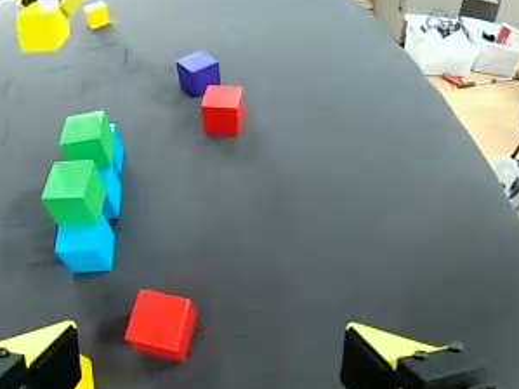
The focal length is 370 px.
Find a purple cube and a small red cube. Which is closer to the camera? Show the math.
Purple cube: at (198, 70), depth: about 32.5 cm
Small red cube: at (221, 105), depth: about 29.1 cm
Comparison: 29.1 < 32.5
Answer: small red cube
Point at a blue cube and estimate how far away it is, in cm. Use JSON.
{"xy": [85, 247], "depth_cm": 21.9}
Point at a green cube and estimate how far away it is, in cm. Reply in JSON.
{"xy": [75, 186], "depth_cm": 21.1}
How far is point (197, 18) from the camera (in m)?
0.46
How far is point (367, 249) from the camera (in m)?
0.23
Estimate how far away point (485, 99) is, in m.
1.49
